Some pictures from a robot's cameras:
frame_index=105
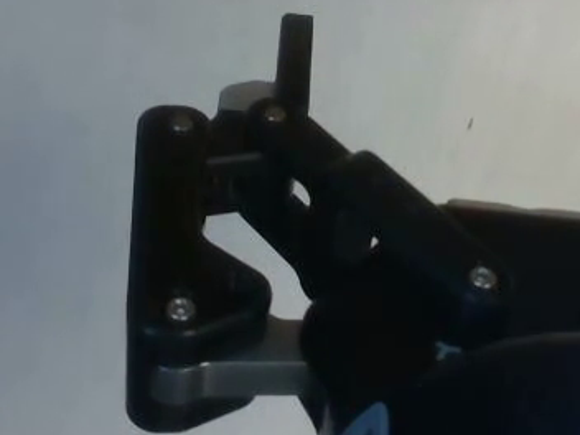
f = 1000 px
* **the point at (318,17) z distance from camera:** 40.4 centimetres.
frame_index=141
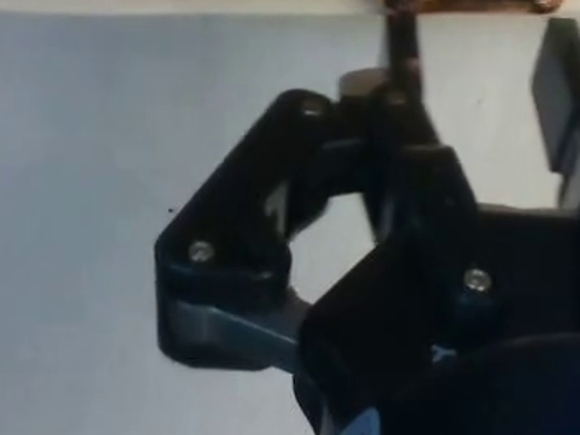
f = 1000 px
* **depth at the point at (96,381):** 47.1 centimetres.
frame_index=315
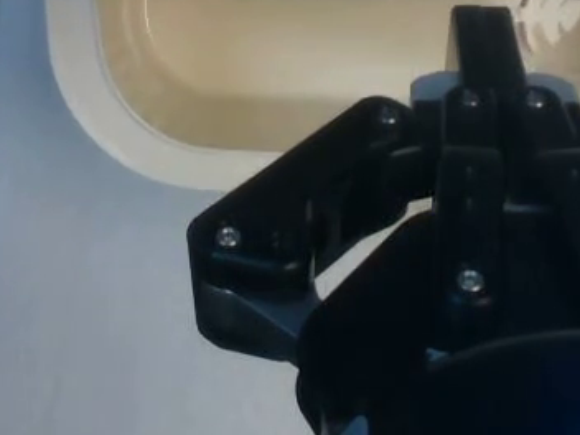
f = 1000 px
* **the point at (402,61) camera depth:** 60.5 centimetres.
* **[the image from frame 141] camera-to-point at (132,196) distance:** 43.1 centimetres.
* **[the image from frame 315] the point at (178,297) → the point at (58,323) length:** 8.0 centimetres.
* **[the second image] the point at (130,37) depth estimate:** 40.1 centimetres.
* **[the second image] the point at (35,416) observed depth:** 48.0 centimetres.
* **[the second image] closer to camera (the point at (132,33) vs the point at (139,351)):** The point at (132,33).
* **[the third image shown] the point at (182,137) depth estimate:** 49.4 centimetres.
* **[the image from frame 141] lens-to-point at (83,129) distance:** 41.8 centimetres.
